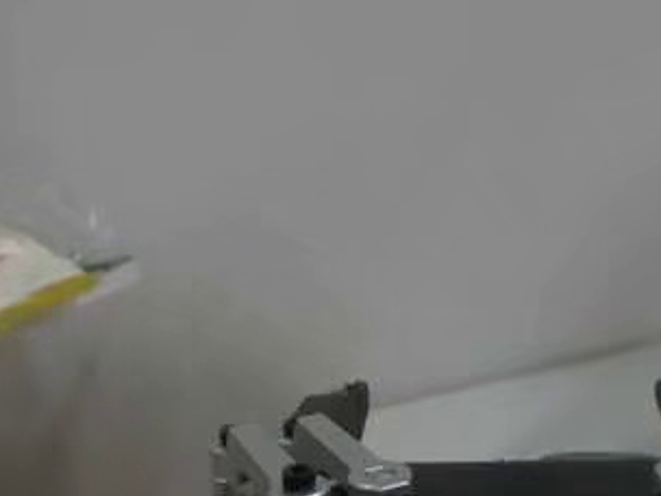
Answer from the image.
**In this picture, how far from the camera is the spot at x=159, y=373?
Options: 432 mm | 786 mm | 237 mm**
786 mm

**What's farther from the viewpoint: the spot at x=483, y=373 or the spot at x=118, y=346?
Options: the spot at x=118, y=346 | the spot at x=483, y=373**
the spot at x=118, y=346

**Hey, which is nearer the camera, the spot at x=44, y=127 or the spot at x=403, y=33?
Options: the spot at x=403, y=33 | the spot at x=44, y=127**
the spot at x=403, y=33

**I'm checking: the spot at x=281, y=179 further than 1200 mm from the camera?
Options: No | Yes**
No

